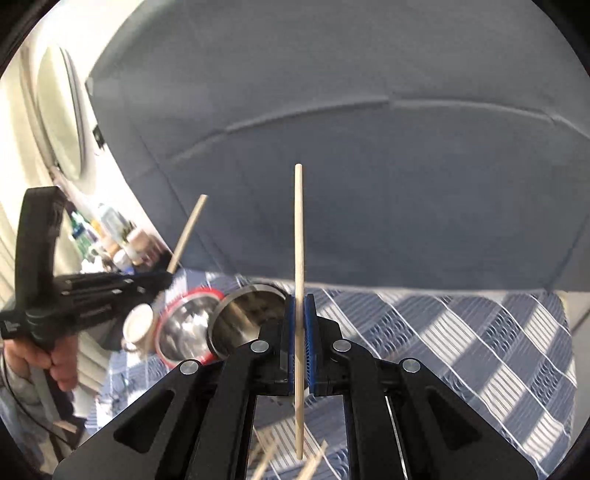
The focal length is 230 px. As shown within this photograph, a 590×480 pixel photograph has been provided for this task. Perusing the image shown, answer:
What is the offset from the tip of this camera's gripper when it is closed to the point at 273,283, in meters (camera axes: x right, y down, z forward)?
(-0.046, 0.044, 0.350)

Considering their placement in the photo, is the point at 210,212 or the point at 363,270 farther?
the point at 210,212

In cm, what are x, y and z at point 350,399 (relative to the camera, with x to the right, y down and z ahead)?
(1.6, 4.5, 5.4)

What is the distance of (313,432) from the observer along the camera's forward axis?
238 mm

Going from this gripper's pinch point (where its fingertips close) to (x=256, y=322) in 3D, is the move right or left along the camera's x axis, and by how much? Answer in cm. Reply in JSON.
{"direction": "left", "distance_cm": 5.1}

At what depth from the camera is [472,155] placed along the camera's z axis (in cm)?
17.7

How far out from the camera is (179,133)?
11.53 inches

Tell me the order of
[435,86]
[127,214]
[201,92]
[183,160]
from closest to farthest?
[435,86] < [201,92] < [183,160] < [127,214]

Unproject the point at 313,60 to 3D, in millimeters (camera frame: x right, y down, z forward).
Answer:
(20, -192, 176)

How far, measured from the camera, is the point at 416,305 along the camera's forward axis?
342 millimetres

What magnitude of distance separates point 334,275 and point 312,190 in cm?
17.6

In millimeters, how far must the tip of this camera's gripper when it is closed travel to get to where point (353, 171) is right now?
189

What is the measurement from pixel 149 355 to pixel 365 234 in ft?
1.72

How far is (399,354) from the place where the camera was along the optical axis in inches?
11.55

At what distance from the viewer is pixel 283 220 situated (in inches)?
13.88

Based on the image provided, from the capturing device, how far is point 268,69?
0.644 ft

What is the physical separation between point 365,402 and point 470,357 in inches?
13.44

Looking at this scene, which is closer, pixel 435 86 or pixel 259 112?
pixel 435 86

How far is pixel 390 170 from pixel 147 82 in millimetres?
394

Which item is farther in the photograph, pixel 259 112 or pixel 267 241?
pixel 267 241

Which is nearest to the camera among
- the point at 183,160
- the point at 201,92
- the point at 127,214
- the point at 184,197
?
the point at 201,92

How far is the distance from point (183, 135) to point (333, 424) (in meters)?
0.48

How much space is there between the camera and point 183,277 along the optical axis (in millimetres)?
587

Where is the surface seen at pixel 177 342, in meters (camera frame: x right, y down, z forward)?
(-0.239, 0.197, 0.391)

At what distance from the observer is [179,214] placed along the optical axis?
17.51 inches

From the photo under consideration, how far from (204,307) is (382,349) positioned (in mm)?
343

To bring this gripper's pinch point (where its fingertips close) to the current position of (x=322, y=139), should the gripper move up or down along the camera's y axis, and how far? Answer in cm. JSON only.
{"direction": "up", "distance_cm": 15.9}
